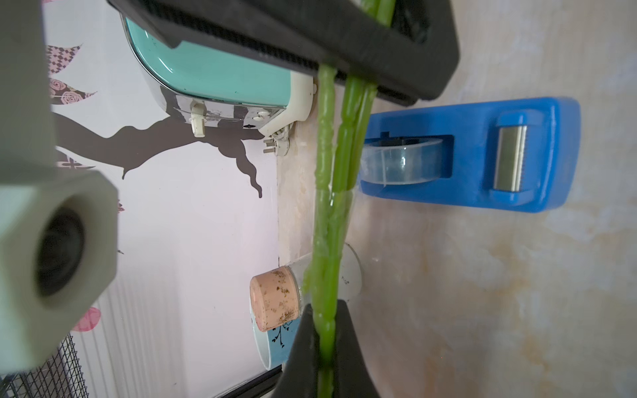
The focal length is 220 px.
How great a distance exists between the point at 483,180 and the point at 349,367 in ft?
0.347

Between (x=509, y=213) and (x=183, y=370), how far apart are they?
646mm

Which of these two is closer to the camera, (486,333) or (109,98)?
(486,333)

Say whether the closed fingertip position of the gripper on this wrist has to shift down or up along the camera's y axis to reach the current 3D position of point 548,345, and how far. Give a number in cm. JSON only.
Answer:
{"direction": "down", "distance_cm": 3.0}

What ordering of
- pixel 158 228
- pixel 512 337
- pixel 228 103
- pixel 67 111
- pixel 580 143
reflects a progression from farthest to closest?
pixel 158 228 > pixel 67 111 > pixel 228 103 > pixel 512 337 > pixel 580 143

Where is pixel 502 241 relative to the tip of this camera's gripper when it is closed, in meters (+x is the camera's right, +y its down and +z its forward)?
(0.111, -0.021, 0.041)

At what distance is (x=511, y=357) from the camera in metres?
0.138

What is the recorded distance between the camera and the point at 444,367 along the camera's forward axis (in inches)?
6.99

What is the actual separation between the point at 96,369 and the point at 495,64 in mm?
687

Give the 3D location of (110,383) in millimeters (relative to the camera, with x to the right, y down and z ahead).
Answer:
(-395, 339, 417)

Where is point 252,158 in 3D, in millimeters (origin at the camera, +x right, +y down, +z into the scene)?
(-146, -65, 473)

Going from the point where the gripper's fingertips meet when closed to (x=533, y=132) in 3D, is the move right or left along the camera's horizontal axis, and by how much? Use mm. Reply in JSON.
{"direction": "right", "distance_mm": 88}

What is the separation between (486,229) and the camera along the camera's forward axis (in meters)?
0.143

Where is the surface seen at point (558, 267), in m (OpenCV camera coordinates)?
(0.124, 0.038, 0.116)

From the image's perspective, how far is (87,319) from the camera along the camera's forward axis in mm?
385

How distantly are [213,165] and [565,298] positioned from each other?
0.482m

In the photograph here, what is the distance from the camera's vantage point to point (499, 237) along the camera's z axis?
13.8cm

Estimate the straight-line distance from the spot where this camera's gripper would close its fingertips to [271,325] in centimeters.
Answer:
13.9

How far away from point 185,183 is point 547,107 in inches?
19.07

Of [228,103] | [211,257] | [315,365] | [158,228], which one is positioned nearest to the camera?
[315,365]

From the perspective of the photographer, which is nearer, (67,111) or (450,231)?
(450,231)

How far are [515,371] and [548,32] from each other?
0.592 feet

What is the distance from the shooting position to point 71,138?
1.106 feet

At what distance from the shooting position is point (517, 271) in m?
0.132

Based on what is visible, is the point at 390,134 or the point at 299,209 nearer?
the point at 390,134

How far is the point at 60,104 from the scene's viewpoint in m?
0.325

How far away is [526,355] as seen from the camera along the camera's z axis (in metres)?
0.132
